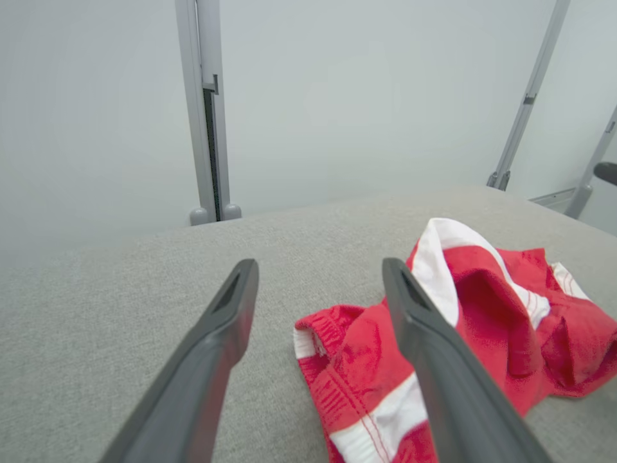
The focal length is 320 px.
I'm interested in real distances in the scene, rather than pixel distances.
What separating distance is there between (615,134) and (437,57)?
26.20 inches

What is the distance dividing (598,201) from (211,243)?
51.33 inches

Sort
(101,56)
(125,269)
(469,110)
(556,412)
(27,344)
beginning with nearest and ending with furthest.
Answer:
(556,412)
(27,344)
(125,269)
(101,56)
(469,110)

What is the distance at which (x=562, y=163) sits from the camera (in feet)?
4.15

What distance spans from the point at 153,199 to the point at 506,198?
2.214 feet

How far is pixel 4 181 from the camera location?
0.53m

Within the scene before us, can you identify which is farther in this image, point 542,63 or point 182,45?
point 542,63

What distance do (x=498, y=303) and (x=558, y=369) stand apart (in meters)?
0.07

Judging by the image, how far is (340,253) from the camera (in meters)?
0.34

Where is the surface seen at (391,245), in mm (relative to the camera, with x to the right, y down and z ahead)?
(95, 16, 354)

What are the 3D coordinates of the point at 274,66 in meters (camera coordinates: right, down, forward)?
(-0.065, -0.325, 0.639)

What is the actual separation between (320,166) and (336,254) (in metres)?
0.50

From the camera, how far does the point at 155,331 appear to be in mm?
233

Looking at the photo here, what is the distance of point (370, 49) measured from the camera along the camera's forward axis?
2.314 feet

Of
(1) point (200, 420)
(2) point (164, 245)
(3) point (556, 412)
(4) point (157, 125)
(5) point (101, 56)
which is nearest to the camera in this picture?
(1) point (200, 420)

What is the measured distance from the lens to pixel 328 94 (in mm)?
715

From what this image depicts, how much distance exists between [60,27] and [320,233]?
0.50m

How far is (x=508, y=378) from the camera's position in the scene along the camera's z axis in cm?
19.2

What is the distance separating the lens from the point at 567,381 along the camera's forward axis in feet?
0.64

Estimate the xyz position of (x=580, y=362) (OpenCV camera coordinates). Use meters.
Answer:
(0.176, 0.085, 0.186)

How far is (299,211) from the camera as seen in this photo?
1.480ft

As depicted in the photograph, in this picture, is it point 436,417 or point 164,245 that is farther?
point 164,245

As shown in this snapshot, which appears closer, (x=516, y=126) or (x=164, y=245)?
(x=164, y=245)
